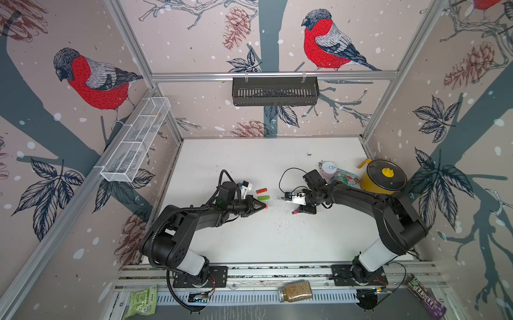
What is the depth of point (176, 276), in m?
0.743
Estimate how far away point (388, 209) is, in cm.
47.3
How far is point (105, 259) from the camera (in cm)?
74.4
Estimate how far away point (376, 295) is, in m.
0.709
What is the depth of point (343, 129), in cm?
122.9
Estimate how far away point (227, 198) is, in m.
0.738
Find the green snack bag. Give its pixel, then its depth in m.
(146, 300), 0.694 m
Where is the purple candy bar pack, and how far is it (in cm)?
(414, 285), 71.0 cm
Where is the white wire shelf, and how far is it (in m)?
(138, 132), 0.826 m
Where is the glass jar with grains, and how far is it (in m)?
(295, 291), 0.677 m
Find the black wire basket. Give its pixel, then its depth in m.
(278, 90), 1.077 m
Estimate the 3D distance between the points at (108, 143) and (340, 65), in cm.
104.8
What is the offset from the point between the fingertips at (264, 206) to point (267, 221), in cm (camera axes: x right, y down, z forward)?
1.4, 8.0, 3.3
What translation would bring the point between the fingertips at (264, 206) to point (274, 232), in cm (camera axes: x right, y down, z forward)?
4.2, 12.0, 0.4
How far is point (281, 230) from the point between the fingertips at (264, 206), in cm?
13.4
